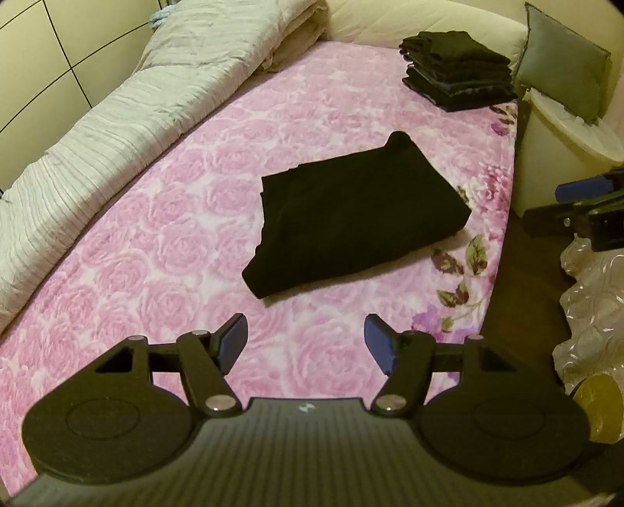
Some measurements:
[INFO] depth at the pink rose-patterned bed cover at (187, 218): 0.582 meters
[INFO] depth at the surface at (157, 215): 0.603 meters
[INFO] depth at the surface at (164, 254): 0.546 meters
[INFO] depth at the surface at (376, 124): 0.643 meters
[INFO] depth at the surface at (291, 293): 0.465 meters
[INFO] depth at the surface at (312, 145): 0.632 meters
